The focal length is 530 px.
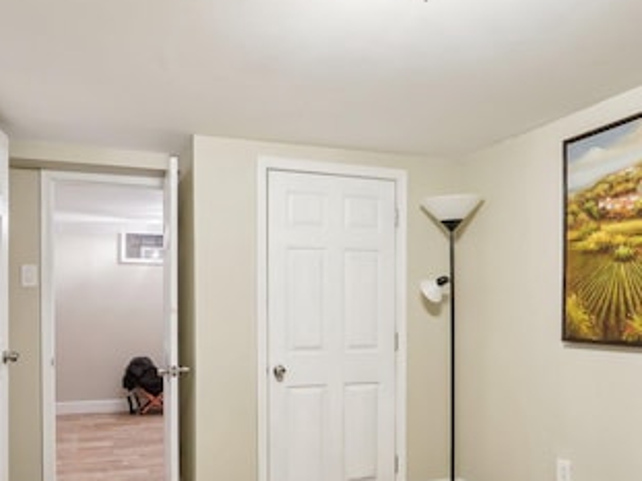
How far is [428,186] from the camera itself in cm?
360

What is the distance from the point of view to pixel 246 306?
3.05 m

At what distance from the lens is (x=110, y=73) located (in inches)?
87.9

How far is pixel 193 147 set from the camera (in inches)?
120

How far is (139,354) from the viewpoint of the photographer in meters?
6.39

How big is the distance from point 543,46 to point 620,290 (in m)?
1.13

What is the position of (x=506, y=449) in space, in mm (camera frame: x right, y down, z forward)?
(1074, 1233, 3035)

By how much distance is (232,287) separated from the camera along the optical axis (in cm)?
303

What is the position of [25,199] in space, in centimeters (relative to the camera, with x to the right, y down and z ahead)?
(-191, -25, 330)

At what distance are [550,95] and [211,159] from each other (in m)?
1.75

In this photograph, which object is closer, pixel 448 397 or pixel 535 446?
pixel 535 446

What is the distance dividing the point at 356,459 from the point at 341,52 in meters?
2.35

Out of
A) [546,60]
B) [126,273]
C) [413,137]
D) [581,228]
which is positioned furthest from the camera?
[126,273]

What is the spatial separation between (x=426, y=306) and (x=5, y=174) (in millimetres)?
2604

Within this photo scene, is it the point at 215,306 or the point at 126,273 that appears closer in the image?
the point at 215,306

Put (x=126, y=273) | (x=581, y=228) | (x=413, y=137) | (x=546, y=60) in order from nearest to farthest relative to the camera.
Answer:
(x=546, y=60) → (x=581, y=228) → (x=413, y=137) → (x=126, y=273)

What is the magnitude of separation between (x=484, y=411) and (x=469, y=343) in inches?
17.1

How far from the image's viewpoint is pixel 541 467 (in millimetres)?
2800

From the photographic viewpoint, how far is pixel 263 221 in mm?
3137

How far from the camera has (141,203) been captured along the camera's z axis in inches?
217

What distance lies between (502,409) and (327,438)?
1.06 m

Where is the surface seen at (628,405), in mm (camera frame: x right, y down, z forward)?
(1376, 761, 2417)
